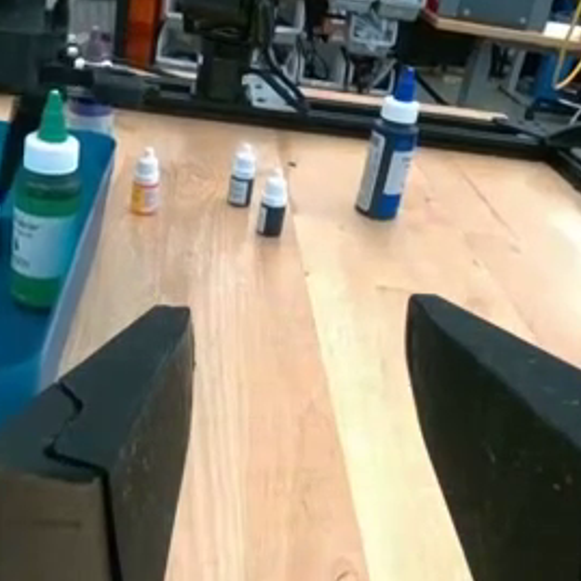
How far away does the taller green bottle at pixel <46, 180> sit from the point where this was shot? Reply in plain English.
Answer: Along the camera's viewing axis, the taller green bottle at pixel <46, 180> is 0.344 metres out.
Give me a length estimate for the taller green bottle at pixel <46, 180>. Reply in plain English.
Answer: The real-world length of the taller green bottle at pixel <46, 180> comes to approximately 0.114 metres.
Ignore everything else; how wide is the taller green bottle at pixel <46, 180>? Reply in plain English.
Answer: The estimated width of the taller green bottle at pixel <46, 180> is 0.031 metres.
